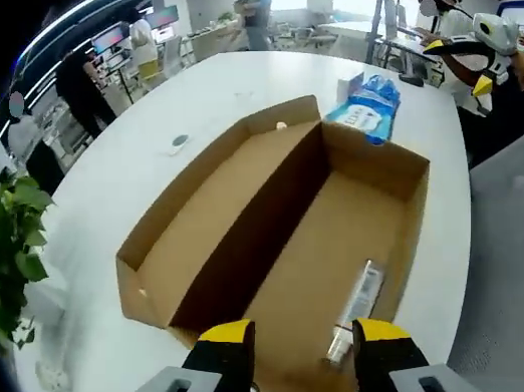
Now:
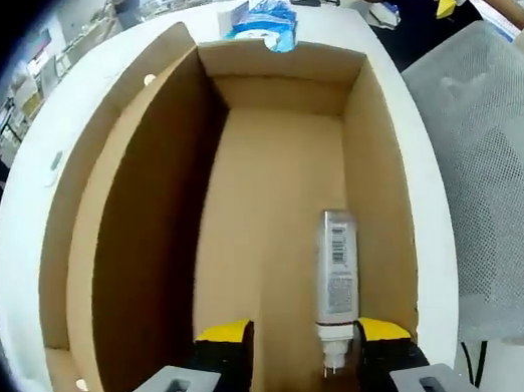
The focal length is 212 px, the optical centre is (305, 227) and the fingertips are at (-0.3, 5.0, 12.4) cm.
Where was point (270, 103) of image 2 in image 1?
[360, 176]
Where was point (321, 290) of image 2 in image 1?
[347, 306]
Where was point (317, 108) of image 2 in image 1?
[391, 190]
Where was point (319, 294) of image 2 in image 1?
[345, 308]
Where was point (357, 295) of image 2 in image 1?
[368, 315]
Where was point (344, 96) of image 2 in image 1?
[413, 186]
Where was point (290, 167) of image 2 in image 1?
[359, 226]
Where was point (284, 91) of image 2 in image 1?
[372, 171]
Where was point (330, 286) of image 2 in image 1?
[354, 305]
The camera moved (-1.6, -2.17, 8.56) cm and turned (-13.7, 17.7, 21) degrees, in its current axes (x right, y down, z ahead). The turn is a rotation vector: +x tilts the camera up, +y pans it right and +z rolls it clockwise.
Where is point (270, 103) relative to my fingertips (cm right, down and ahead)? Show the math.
Same point in image 1: (360, 176)
Lens distortion: too large to triangulate
Depth ≈ 19.4 cm
Right of the camera ≈ -3.7 cm
Down from the camera ≈ -13.0 cm
From the fingertips = (right, down, depth) − fingertips = (-3.7, -13.0, 19.4) − (-0.3, 5.0, 12.4) = (-3.4, -18.0, 7.0) cm
Is that point where the fingertips would close? no
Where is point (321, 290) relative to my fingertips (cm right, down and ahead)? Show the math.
Same point in image 1: (347, 306)
Lens distortion: too large to triangulate
Depth ≈ 13.6 cm
Right of the camera ≈ 1.1 cm
Down from the camera ≈ 4.2 cm
From the fingertips = (right, down, depth) − fingertips = (1.1, 4.2, 13.6) − (-0.3, 5.0, 12.4) = (1.4, -0.8, 1.2) cm
Is that point where the fingertips would close? maybe
